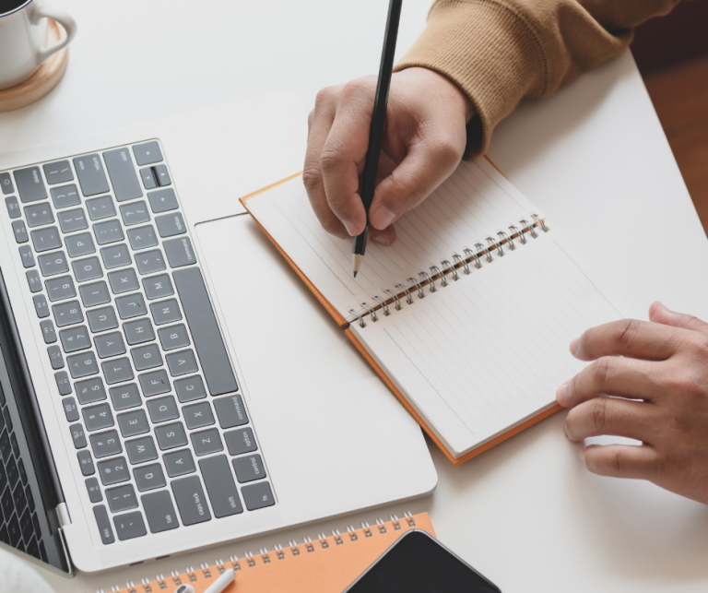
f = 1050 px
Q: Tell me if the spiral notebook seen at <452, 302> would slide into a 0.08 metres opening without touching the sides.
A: No
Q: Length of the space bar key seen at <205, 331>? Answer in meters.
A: 0.086 metres
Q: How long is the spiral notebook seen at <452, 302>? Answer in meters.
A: 0.247 metres
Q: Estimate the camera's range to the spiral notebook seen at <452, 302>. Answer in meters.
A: 0.705 metres
